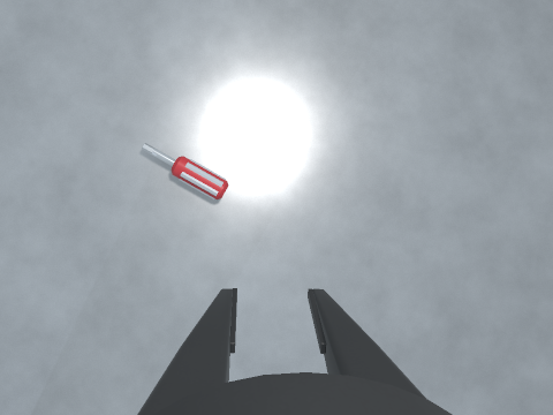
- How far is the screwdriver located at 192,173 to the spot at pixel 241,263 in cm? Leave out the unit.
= 9.1
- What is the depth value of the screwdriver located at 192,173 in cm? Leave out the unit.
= 37.1
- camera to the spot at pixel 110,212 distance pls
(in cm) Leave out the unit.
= 37.6
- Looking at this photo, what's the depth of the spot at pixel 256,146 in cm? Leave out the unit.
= 40.2
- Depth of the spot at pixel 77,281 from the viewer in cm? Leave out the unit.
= 36.8
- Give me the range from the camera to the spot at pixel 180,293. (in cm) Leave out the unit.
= 38.3
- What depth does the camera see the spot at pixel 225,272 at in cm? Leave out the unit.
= 39.1
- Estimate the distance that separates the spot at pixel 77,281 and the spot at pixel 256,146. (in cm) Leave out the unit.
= 19.7
